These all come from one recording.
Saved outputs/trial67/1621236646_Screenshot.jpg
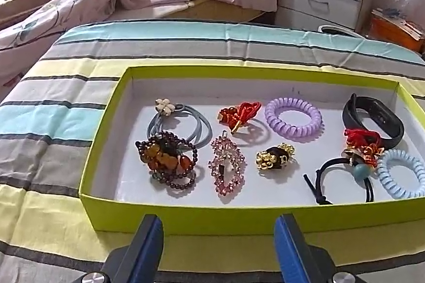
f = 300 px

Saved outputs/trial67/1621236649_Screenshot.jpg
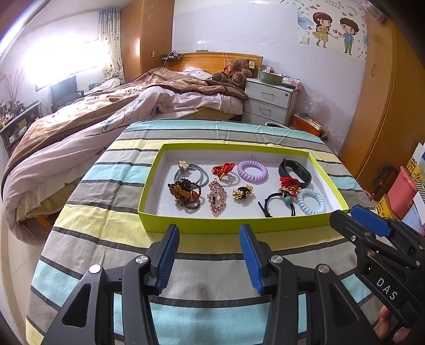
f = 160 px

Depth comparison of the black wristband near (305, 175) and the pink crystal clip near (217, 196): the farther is the black wristband.
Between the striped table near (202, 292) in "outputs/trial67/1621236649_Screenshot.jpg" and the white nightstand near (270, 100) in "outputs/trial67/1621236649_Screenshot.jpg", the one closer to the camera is the striped table.
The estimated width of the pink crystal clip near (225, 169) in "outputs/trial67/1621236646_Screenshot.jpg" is twenty-seven millimetres.
